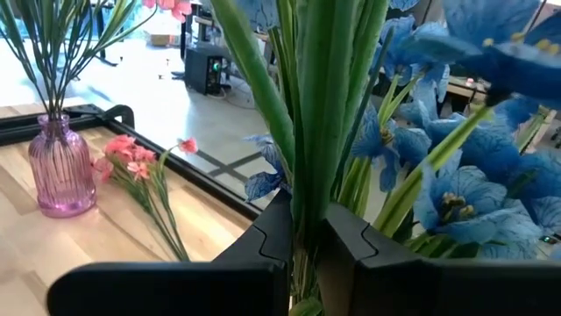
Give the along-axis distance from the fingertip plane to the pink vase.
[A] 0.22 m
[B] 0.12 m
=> [A] 0.22 m
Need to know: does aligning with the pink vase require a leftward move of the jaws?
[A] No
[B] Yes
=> [B] Yes
